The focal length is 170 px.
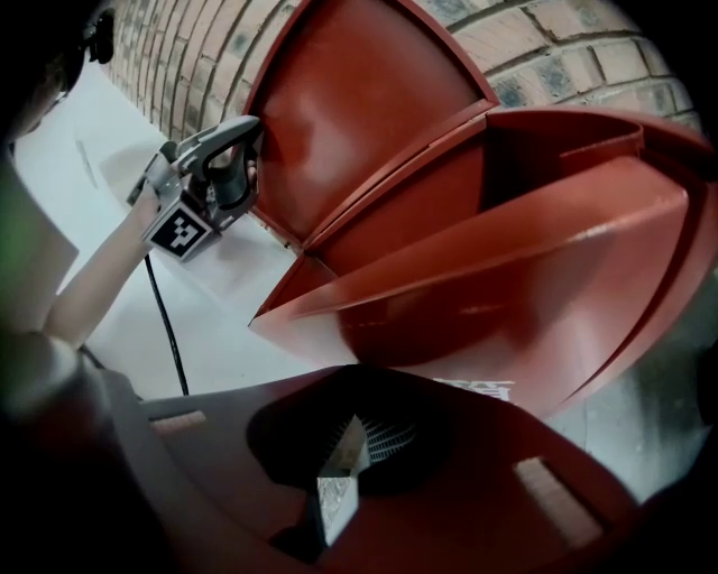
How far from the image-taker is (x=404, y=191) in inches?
6.75

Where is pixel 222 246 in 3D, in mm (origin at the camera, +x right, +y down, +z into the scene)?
(-260, -75, 265)

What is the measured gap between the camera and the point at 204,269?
237 millimetres

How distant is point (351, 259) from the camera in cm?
28.3

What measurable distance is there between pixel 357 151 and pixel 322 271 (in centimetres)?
20.5

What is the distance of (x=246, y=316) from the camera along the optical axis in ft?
0.902

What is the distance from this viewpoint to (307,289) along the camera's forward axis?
0.284 meters

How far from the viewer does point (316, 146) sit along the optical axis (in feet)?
0.566

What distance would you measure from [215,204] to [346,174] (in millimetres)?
154

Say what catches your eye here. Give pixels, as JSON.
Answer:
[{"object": "black cable", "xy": [167, 326]}]

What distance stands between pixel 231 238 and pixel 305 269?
0.168 metres

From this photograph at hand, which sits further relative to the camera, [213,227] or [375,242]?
[375,242]

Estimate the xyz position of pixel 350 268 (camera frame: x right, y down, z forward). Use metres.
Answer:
(-0.017, -0.031, 0.299)

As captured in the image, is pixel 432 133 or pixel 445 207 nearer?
pixel 432 133

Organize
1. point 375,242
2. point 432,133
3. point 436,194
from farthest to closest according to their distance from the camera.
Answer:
point 375,242, point 436,194, point 432,133

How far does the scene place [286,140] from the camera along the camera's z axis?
0.579 feet

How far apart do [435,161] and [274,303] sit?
10.73 inches

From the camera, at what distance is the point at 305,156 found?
18.7 cm
